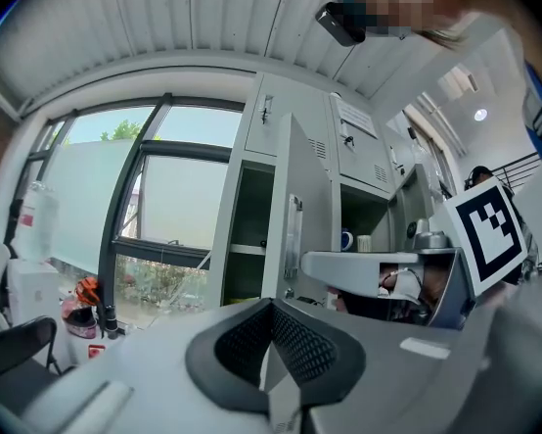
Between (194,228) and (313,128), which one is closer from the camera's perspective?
(313,128)

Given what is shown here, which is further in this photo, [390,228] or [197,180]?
[197,180]

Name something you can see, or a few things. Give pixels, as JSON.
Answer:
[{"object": "water jug", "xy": [37, 215]}]

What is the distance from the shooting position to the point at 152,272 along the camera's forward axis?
3.280ft

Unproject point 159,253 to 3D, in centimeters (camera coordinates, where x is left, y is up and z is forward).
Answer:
(78.3, -24.4, 87.8)

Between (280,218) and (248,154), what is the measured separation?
0.895 feet

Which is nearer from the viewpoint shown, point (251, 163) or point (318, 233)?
point (318, 233)

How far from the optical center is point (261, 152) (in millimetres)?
385

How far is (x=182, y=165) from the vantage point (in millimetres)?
1146

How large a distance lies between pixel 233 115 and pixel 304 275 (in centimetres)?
170.9

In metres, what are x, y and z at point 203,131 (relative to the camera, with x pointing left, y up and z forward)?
(0.639, 0.826, 1.257)

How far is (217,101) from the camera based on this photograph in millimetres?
1316

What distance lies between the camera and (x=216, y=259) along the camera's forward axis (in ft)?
0.97

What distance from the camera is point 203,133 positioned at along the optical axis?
1.25m

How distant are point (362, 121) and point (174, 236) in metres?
1.40

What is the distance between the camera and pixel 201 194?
113.8 centimetres

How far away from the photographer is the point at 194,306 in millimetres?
1034

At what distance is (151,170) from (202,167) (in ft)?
1.56
